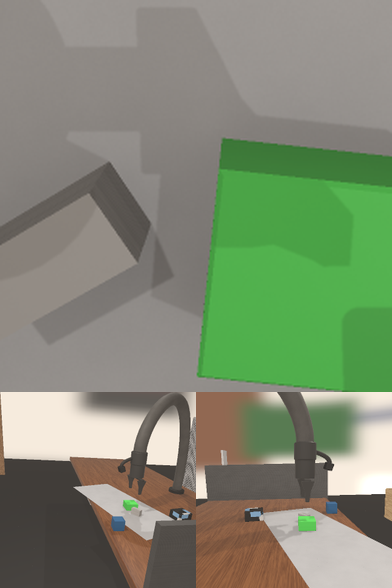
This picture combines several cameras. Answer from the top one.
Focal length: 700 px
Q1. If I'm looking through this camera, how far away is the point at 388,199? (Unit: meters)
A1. around 0.152 meters

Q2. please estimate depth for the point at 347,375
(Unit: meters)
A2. around 0.166 meters

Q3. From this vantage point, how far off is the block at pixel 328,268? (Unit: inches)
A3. around 6.2 inches

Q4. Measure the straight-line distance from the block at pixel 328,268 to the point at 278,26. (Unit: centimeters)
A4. around 6.0 centimeters

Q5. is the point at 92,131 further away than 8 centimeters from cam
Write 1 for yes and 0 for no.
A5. 1

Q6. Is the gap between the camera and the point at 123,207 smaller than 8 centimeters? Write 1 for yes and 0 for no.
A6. 0

